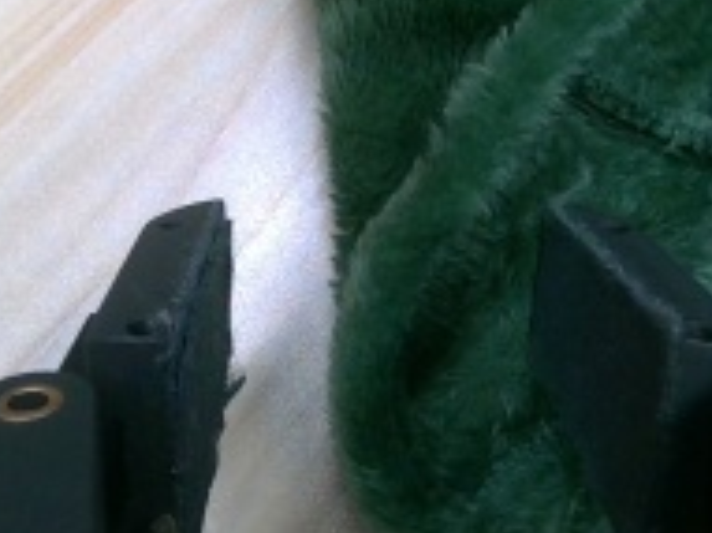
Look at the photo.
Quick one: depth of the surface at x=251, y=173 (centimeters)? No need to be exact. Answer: ~14 centimeters
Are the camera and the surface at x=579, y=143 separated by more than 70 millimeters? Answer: yes
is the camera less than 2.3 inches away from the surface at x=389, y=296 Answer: no
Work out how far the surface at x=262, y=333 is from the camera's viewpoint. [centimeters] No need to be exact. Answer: ~13 centimeters
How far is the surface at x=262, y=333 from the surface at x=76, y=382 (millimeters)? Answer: ~58 millimeters
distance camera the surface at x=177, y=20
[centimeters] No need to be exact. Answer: ~15 centimeters
